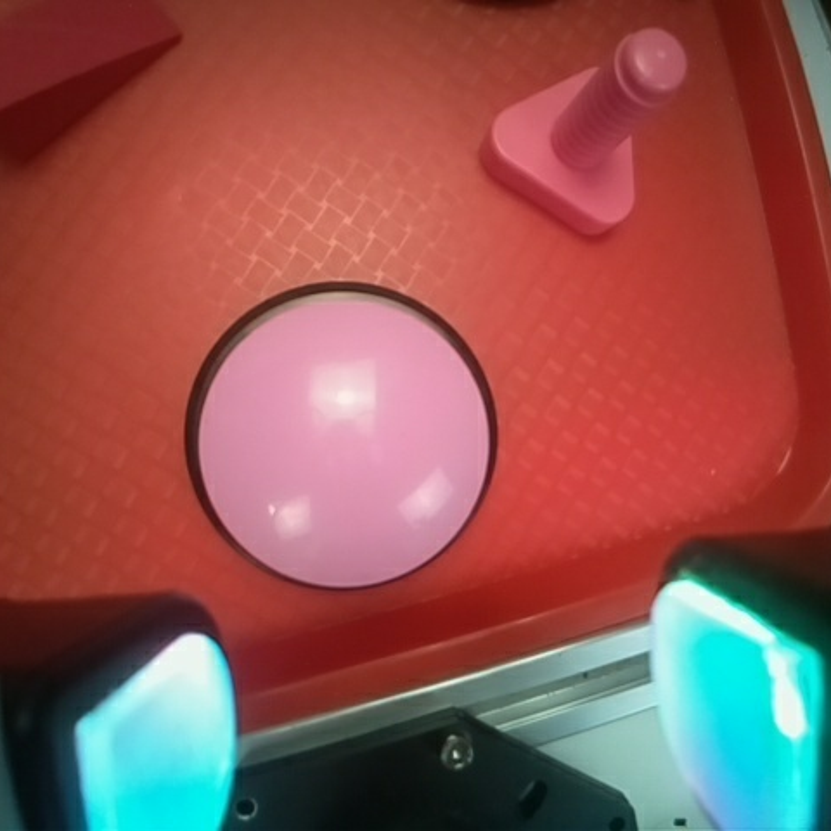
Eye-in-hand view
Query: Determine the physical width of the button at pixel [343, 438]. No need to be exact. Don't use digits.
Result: Seven centimetres
